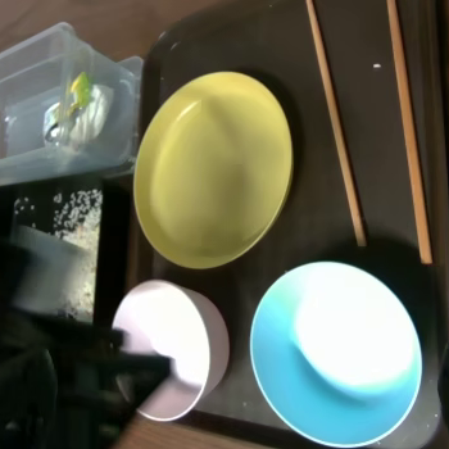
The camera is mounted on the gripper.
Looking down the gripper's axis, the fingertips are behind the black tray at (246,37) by 367 mm.
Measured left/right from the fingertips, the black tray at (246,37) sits 5 mm right.
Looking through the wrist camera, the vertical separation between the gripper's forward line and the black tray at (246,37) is 73 mm up.
